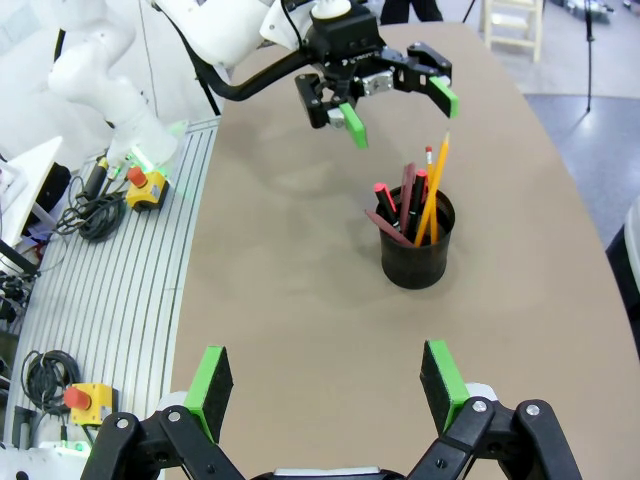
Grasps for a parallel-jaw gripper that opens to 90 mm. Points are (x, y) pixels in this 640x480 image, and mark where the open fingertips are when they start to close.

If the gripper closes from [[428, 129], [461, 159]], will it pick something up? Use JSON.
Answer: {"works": false, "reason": "slips"}

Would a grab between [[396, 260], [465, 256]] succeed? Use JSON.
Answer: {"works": false, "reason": "finger_hits_object"}

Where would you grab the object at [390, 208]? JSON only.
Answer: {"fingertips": [[416, 159], [451, 194]]}

